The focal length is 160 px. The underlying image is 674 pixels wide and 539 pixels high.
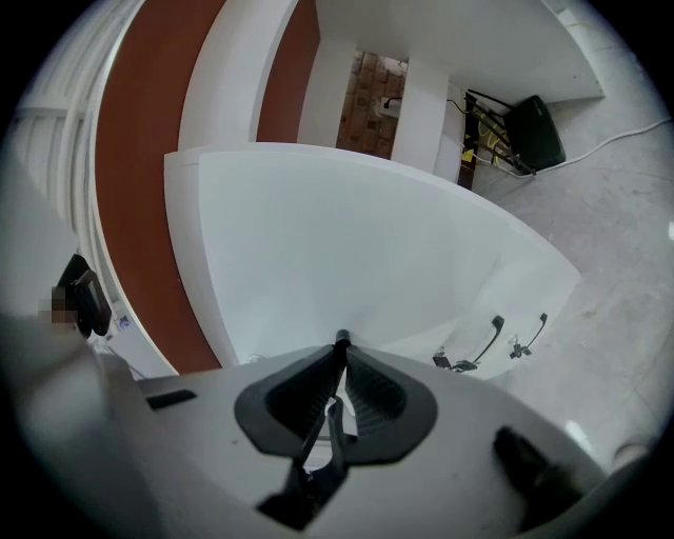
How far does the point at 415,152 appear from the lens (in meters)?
0.408

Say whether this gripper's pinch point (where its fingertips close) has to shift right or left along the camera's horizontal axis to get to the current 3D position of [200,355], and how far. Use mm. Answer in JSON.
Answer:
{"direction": "left", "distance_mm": 183}

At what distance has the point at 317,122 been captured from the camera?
0.404 metres

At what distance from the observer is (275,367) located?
0.225 ft

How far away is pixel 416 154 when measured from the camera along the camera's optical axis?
411 millimetres

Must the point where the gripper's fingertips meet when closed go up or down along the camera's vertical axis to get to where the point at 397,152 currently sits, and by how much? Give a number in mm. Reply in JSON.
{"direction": "up", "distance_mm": 416}

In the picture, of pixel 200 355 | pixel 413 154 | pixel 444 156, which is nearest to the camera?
pixel 200 355

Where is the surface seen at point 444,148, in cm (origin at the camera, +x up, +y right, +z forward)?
(49.7, 43.6, 49.1)

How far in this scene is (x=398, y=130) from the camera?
1.250 feet

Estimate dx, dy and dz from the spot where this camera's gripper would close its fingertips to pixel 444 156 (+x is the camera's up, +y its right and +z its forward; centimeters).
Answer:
(52.0, 44.3, 39.7)

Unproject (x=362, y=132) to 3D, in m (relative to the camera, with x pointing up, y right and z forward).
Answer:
(0.551, 0.095, 0.520)

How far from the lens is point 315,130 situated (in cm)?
41.7

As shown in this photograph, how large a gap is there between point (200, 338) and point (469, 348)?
1.139 feet

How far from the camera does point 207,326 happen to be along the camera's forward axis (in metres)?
0.155

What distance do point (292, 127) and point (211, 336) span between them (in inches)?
19.26

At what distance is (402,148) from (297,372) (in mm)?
584

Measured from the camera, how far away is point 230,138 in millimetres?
80

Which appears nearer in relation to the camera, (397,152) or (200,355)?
(200,355)

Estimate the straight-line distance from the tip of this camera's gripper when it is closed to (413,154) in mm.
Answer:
569

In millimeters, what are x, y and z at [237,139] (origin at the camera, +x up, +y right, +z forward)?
(91, -71, 81)

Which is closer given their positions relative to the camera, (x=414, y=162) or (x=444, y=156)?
(x=414, y=162)

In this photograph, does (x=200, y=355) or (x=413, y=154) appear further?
(x=413, y=154)

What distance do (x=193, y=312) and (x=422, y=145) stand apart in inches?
26.54

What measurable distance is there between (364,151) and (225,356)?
2.476 feet

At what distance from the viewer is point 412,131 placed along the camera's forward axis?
1.245ft

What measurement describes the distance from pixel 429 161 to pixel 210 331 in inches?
26.50

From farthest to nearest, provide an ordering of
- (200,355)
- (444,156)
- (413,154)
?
1. (444,156)
2. (413,154)
3. (200,355)
